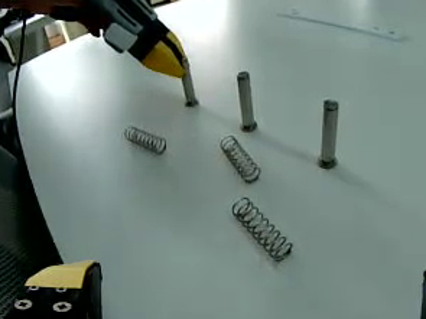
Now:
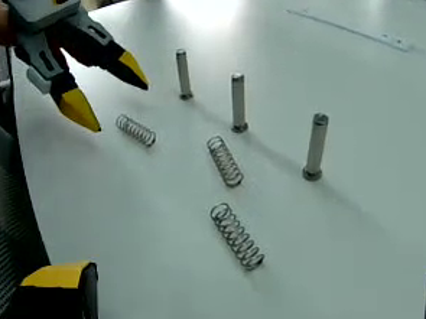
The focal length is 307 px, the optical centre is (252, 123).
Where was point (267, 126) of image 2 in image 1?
[274, 123]
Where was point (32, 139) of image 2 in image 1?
[39, 157]
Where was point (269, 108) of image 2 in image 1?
[274, 106]
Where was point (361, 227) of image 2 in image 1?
[382, 206]
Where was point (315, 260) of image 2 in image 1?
[342, 243]
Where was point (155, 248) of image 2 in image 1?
[178, 250]
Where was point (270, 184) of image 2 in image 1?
[286, 175]
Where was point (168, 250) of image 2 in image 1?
[191, 250]
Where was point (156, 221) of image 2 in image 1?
[176, 223]
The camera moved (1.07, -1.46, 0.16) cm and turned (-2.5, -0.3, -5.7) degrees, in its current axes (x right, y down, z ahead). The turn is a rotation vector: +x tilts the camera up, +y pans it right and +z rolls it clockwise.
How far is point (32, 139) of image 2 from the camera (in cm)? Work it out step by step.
Match in image 1: (39, 157)
Lens distortion: too large to triangulate
Depth by eye ≈ 28.8 cm
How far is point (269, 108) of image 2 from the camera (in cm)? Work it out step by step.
Match in image 1: (274, 106)
Lens distortion: small
Without the rotation = (274, 106) rotated by (2.5, 0.3, 5.7) degrees = (278, 95)
Disparity in y = 95 − 108 = -13 px
Pixels from centre = 95 − 123 = -28 px
Depth = (focal length × move down − pixels from centre × move ahead) / disparity = (307 × (-1.46) − (-28) × 0.16) / (-13) = (-448.22 − (-4.48)) / (-13) = -443.74 / (-13) = 34.1 cm
